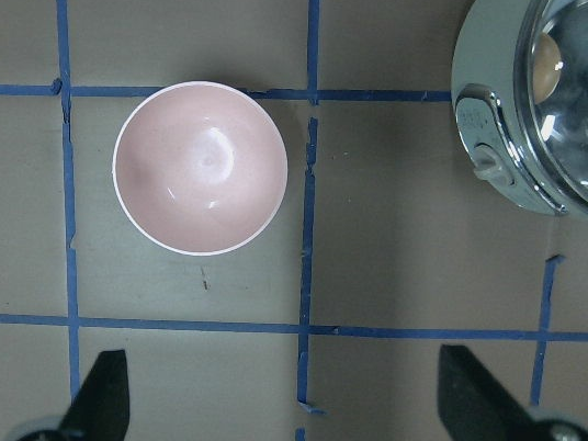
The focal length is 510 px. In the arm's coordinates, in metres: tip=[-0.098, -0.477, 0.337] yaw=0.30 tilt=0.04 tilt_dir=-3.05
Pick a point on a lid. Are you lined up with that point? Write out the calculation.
Lid: at (552, 67)
Going straight down, the gripper lands at: (268, 213)
Gap right in the picture ≈ 0.226 m
Gap up in the picture ≈ 0.114 m
Picture right, in the arm's axes = (cos(yaw), sin(yaw)) = (cos(0.30), sin(0.30)) = (0.955, 0.296)
Picture up, in the arm's axes = (-sin(yaw), cos(yaw)) = (-0.296, 0.955)
Move = gap right · picture right + gap up · picture up = 0.226 · (0.955, 0.296) + 0.114 · (-0.296, 0.955) = (0.182, 0.176) m
Goal = tip + move = (-0.098, -0.477) + (0.182, 0.176) = (0.084, -0.301) m
Length of the move = √(0.182² + 0.176²) = 0.253 m
Lined up (within 0.02 m)? 0.253 ≥ 0.02, so no
